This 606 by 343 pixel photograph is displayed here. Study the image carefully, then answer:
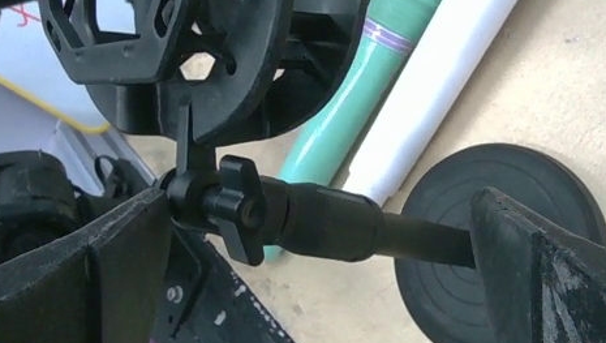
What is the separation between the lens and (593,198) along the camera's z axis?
9.86 inches

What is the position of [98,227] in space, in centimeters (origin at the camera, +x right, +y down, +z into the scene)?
(-4.1, 1.1, 11.6)

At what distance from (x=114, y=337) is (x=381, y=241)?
10.3 centimetres

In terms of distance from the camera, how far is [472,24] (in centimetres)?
28.4

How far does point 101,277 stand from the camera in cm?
10.5

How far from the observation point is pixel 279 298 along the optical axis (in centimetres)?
39.3

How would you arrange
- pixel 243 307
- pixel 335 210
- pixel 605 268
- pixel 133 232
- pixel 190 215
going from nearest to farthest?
pixel 605 268, pixel 133 232, pixel 190 215, pixel 335 210, pixel 243 307

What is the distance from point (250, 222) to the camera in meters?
0.15

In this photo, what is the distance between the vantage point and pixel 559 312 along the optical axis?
0.10 meters

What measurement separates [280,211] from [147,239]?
4.1cm

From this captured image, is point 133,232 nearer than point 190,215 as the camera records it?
Yes

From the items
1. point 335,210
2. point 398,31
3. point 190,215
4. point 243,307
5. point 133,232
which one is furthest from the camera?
point 243,307

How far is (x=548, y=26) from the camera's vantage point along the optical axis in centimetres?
28.1

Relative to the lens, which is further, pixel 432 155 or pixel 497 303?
pixel 432 155

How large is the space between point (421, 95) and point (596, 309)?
0.22 m

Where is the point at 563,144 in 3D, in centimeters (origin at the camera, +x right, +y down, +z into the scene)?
(12.5, -1.3, 26.6)

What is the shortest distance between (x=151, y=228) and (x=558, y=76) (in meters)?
0.22

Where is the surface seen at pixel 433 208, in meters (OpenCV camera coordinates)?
(0.069, 0.019, 0.298)

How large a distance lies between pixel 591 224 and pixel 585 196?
1.3 centimetres

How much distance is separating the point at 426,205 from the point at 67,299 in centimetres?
23.2

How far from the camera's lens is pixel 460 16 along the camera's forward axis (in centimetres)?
28.5

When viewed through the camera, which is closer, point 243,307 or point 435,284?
point 435,284

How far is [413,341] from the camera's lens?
0.31m
